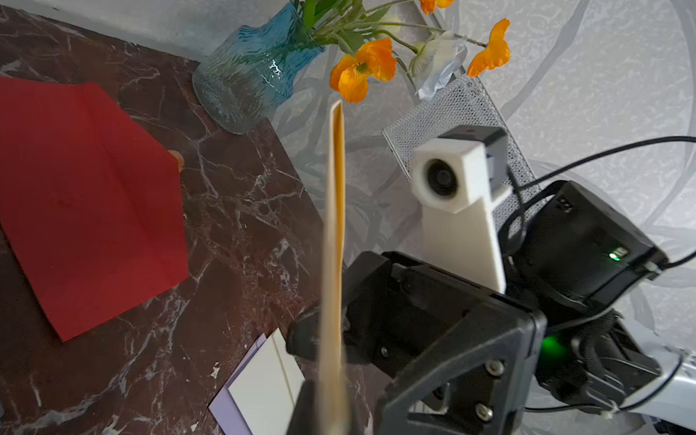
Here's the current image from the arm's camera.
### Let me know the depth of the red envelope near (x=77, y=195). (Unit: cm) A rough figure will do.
Estimated at 29 centimetres.

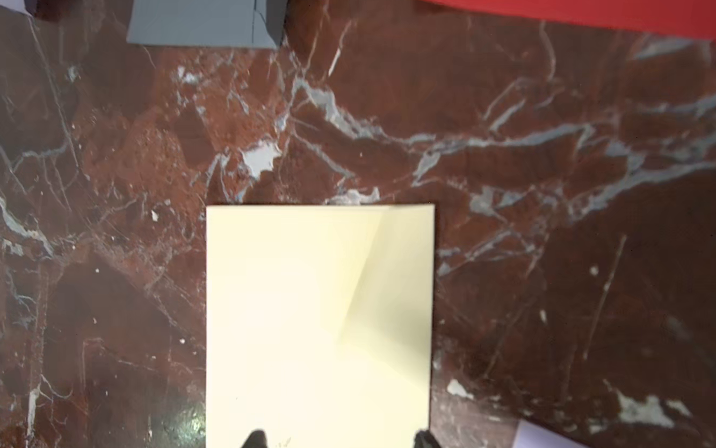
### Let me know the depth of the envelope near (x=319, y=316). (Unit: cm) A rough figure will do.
Estimated at 15 centimetres.

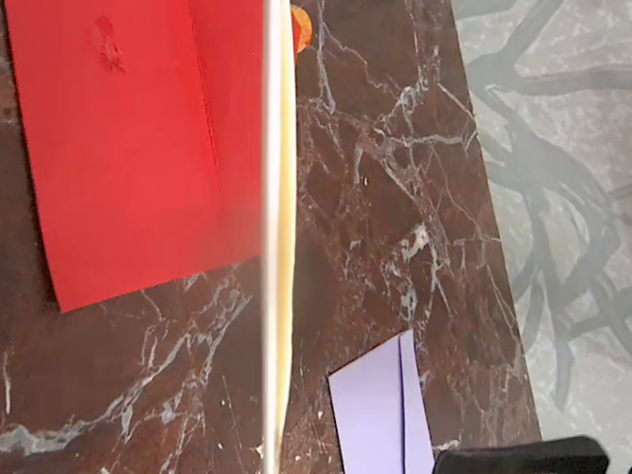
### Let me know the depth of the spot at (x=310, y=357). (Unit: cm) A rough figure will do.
Estimated at 39 centimetres.

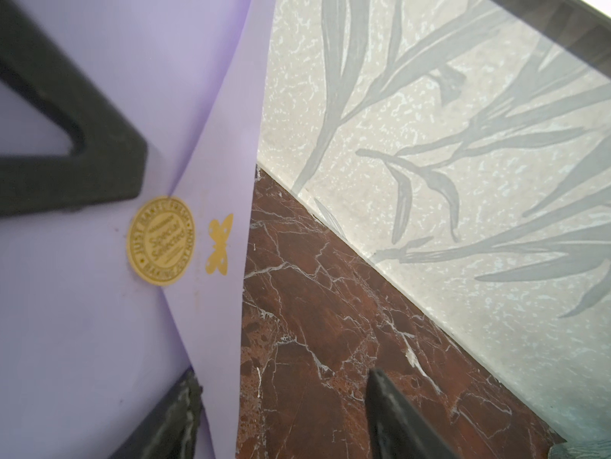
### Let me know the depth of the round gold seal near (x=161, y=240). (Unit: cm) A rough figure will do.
Estimated at 7 centimetres.

